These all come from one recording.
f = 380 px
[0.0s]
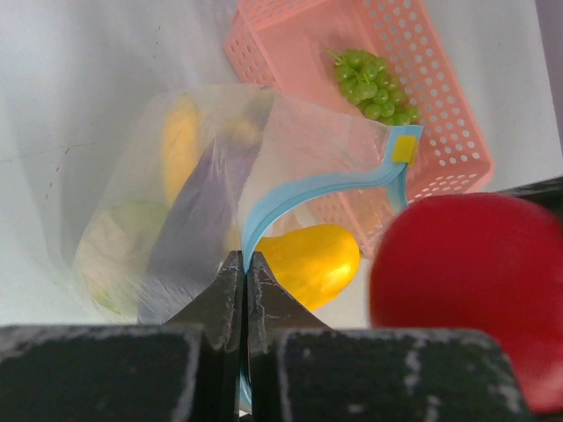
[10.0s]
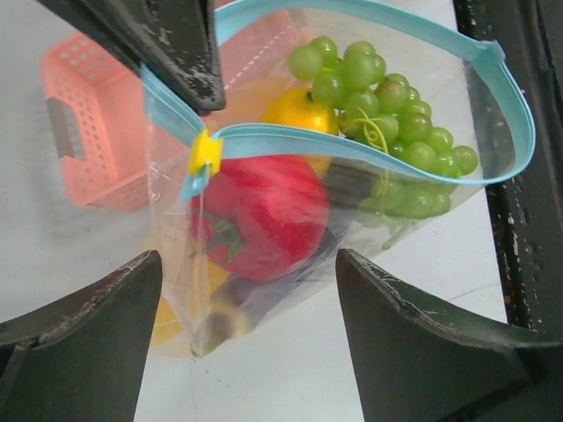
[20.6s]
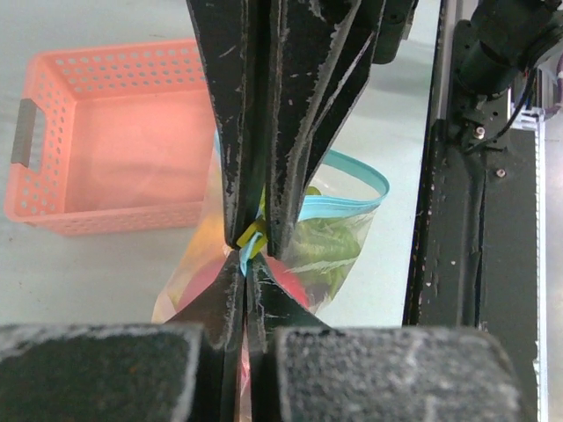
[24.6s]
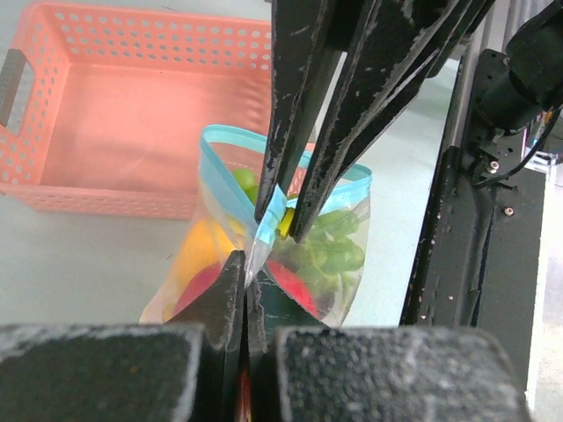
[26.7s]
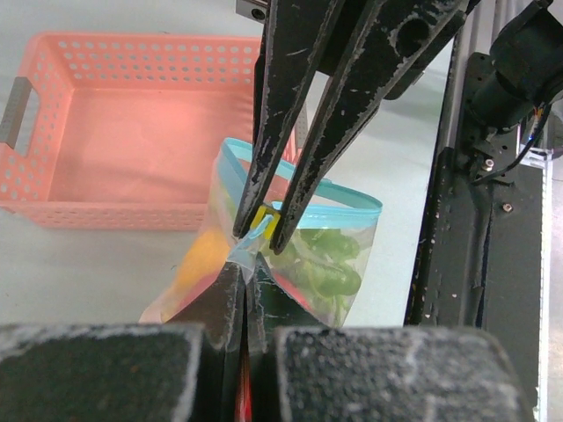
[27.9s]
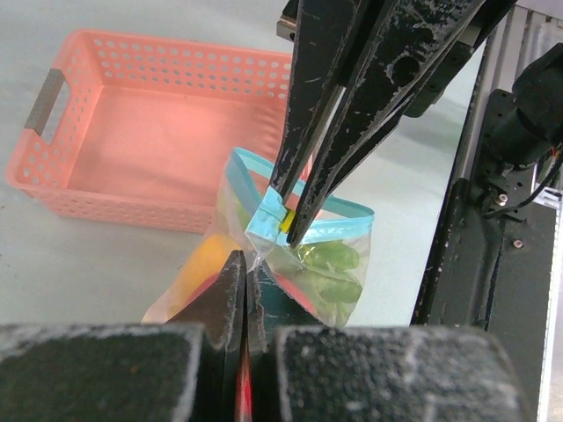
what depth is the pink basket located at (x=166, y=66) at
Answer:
448 mm
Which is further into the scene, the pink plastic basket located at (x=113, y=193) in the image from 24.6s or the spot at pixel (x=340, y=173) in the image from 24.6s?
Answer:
the pink plastic basket located at (x=113, y=193) in the image from 24.6s
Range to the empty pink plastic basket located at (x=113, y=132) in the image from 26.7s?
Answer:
441 mm
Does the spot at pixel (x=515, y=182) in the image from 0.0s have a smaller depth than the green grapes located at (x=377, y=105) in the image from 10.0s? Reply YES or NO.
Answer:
NO
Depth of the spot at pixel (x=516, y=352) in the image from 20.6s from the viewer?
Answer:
397 mm
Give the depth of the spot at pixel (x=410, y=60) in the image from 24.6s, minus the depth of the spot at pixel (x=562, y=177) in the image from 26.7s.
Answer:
-390 mm
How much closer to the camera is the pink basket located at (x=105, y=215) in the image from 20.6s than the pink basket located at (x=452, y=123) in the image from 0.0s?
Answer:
117 mm
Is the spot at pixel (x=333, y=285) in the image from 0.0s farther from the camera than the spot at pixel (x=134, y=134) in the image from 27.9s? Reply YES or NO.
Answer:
NO
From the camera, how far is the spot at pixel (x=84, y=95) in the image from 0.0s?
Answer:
346 mm
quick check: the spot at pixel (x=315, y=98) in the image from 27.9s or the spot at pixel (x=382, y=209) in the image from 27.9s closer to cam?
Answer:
the spot at pixel (x=315, y=98) in the image from 27.9s
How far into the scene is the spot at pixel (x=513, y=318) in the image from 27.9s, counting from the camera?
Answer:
416 mm
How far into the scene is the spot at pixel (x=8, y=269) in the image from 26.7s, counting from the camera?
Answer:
369 mm
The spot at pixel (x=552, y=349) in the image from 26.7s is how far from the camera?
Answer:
400 mm
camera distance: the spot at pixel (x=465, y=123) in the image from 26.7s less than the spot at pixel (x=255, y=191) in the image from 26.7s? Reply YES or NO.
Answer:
NO
